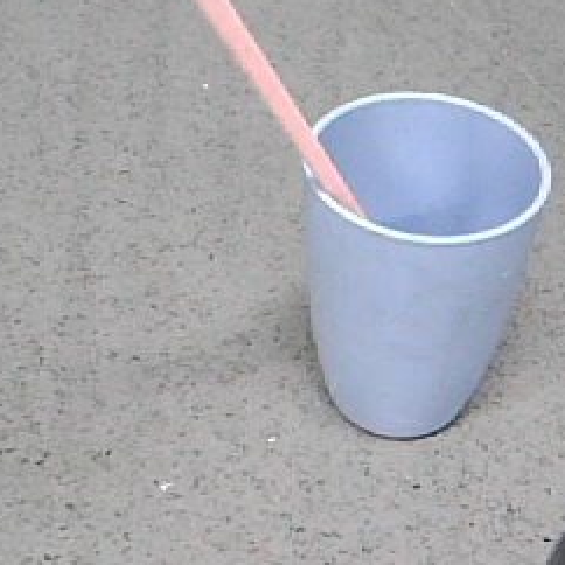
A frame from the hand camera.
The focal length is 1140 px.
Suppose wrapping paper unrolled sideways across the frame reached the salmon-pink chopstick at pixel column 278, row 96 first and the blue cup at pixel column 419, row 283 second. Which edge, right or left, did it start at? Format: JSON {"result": "left"}
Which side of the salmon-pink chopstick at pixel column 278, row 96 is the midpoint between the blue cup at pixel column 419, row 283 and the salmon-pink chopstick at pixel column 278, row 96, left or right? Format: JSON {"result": "right"}
